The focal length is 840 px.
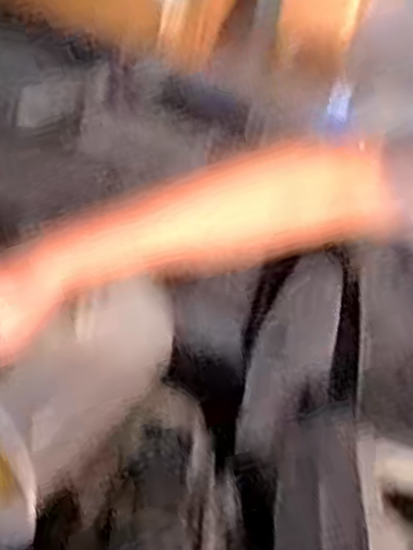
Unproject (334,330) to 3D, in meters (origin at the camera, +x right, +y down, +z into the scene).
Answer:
(0.173, 0.076, 1.134)

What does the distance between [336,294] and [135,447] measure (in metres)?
0.374

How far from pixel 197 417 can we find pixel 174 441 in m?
0.039

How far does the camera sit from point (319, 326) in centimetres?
113.4

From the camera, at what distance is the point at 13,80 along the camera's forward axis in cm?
135.7

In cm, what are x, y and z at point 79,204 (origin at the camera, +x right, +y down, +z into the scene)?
(-20.0, -11.1, 131.6)

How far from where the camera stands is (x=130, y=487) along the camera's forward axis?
95.3 cm

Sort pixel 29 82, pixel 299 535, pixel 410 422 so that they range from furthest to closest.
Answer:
pixel 29 82 → pixel 410 422 → pixel 299 535

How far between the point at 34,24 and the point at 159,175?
0.364 m

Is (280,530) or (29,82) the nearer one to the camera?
(280,530)

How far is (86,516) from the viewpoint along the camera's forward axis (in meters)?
0.929

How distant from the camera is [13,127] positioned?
51.31 inches

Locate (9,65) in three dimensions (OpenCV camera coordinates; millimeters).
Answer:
(-325, -343, 1380)

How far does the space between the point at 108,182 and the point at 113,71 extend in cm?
25.5

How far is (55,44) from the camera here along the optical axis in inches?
56.89

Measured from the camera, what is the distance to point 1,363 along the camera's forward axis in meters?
0.694

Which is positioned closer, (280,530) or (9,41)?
(280,530)

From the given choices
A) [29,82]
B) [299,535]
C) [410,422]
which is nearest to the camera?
[299,535]

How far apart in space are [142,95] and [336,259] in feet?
1.641

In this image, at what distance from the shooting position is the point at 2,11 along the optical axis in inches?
58.72

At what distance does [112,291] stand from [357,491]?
1.109ft

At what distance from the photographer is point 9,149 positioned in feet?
4.214
